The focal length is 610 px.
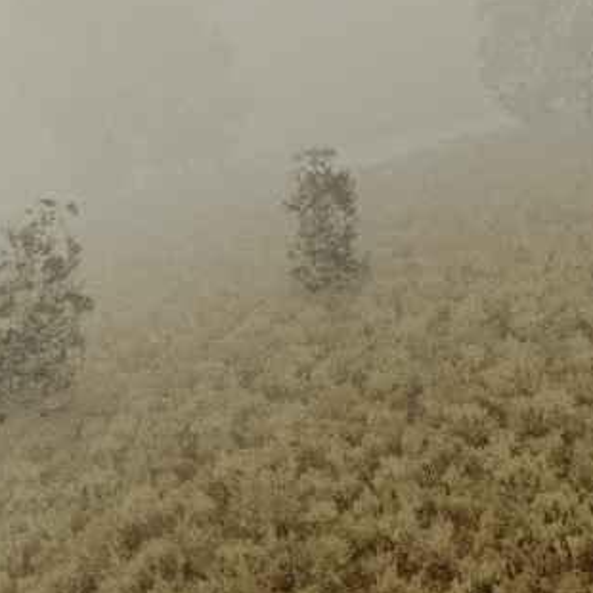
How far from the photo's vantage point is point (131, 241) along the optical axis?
28.3 metres

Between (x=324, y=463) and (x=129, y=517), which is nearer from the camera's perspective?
(x=129, y=517)

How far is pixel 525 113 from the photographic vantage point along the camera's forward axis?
103 feet

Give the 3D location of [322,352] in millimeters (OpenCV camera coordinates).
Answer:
(563, 1039, 11674)

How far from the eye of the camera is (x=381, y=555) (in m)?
6.26

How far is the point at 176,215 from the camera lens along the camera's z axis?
1314 inches

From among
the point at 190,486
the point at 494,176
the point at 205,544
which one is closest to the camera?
the point at 205,544

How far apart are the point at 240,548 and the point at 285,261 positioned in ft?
40.0

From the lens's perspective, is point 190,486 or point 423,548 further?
point 190,486

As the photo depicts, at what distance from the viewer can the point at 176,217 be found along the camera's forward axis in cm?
3278

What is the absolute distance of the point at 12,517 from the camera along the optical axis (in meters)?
9.22

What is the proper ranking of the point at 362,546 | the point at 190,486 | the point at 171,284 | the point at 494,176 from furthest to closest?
the point at 494,176 → the point at 171,284 → the point at 190,486 → the point at 362,546

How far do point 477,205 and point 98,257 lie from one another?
50.0 ft

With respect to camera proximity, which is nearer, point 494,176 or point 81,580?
point 81,580

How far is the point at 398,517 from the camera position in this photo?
20.9 feet

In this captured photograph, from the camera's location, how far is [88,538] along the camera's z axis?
7840 millimetres

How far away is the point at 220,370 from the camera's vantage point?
508 inches

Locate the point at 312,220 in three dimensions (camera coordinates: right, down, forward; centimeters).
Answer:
(46, -179, 1438)

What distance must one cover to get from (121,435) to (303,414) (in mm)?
2993
